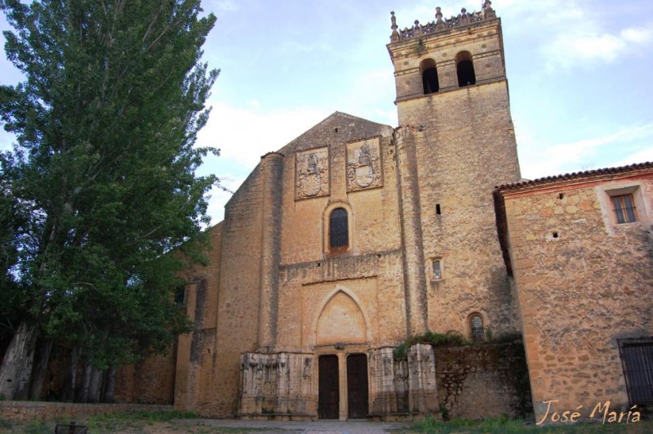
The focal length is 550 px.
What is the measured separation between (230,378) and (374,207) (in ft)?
25.9

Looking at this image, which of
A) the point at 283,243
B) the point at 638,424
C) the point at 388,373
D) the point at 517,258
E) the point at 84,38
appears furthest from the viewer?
the point at 283,243

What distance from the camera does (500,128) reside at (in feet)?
64.3

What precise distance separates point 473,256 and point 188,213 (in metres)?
9.14

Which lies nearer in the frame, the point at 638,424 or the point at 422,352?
the point at 638,424

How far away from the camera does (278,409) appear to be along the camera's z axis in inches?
693

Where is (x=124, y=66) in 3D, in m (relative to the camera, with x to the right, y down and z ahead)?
(-5.19, -3.85, 14.16)

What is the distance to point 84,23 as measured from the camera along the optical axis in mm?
14297

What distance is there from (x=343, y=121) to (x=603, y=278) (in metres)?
13.1

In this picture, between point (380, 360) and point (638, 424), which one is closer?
point (638, 424)

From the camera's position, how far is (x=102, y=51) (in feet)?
45.7

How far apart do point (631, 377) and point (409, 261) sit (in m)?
8.69

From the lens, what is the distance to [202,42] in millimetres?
17719

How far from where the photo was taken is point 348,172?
21.0 m

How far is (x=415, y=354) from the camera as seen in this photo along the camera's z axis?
16.6 meters

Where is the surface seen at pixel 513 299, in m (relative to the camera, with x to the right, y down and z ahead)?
(5.74, 2.53, 16.91)

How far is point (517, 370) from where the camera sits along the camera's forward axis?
50.1ft

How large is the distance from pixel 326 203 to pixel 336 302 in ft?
12.7

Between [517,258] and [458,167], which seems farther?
[458,167]

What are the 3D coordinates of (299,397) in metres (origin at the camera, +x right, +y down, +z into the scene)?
(-0.89, 5.87, 17.94)

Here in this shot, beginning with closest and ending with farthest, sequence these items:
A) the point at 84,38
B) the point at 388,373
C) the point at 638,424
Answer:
the point at 638,424 < the point at 84,38 < the point at 388,373

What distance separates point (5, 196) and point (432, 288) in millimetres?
12455

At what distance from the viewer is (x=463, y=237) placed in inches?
725
